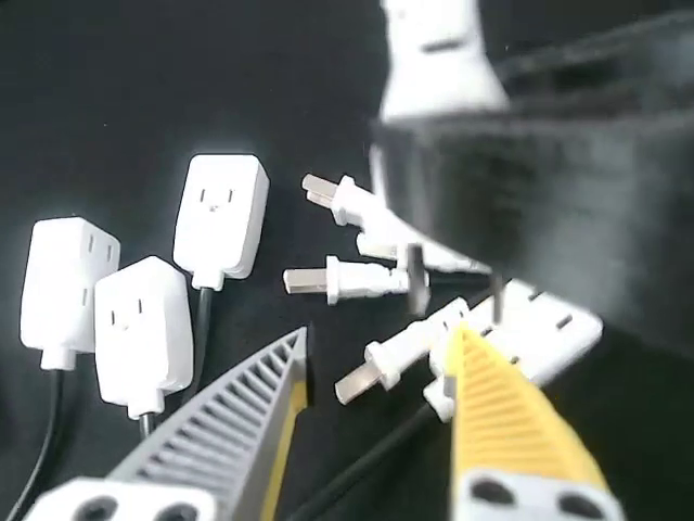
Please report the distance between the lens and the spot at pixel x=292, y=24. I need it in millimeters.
Approx. 280 mm.
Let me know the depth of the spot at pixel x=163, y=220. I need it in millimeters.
Approx. 228 mm.
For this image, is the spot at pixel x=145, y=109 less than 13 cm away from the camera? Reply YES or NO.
NO.
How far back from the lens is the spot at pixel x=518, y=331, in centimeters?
Approx. 16.1 cm.
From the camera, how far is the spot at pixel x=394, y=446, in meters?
Approx. 0.165 m.
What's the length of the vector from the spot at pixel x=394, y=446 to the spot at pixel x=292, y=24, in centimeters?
Approx. 23.0 cm.
